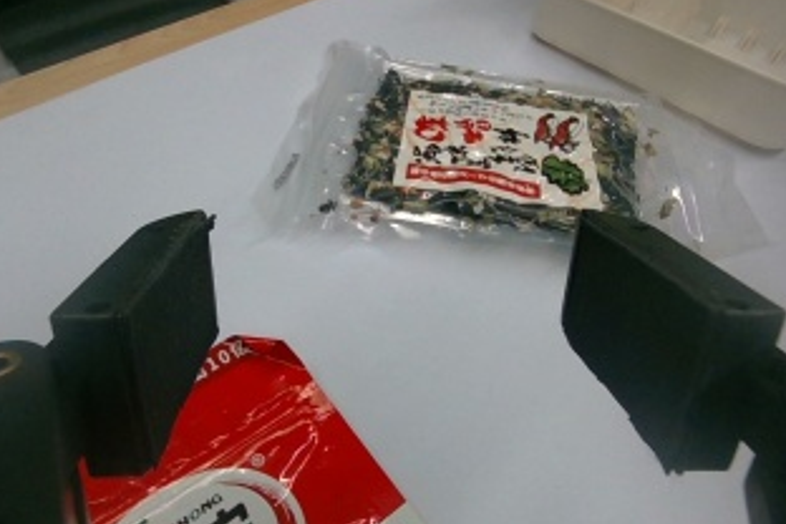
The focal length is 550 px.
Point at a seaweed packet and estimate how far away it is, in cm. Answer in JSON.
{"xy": [467, 152], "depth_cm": 33.4}
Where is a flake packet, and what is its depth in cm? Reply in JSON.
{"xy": [270, 497], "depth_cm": 21.2}
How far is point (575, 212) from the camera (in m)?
0.30
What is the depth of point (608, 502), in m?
0.22
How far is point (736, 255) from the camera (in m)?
0.31
